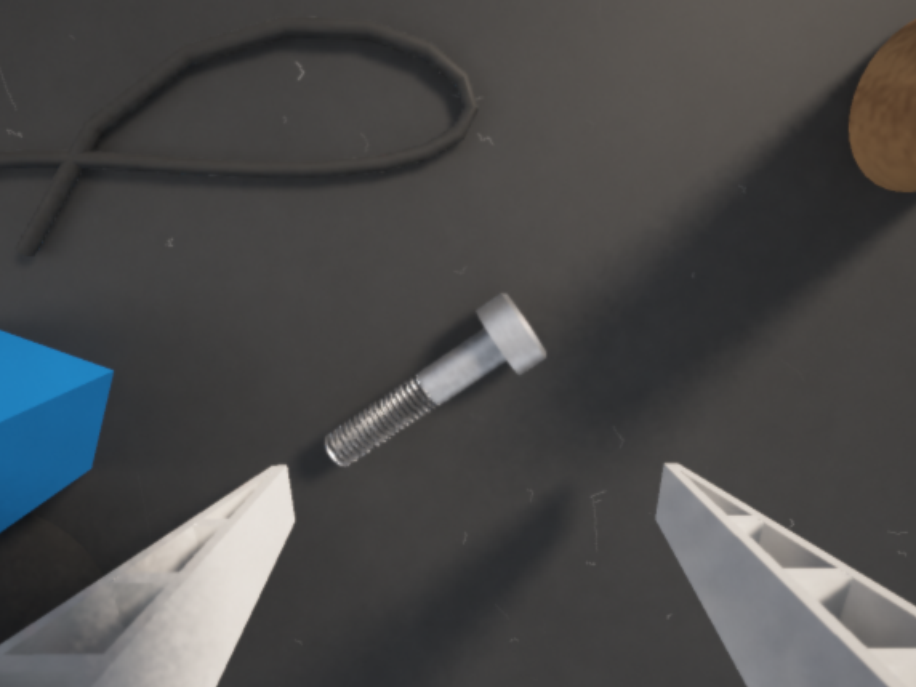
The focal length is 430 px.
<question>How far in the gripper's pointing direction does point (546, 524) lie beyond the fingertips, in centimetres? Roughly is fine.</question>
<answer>2 centimetres</answer>
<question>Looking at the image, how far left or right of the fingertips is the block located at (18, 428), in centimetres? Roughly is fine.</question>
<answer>9 centimetres left</answer>
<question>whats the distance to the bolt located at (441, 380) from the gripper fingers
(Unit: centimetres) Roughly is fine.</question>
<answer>3 centimetres</answer>
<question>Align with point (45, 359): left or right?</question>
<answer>left</answer>
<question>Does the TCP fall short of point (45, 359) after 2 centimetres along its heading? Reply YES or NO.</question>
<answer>NO</answer>
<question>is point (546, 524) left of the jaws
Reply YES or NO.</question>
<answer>NO</answer>
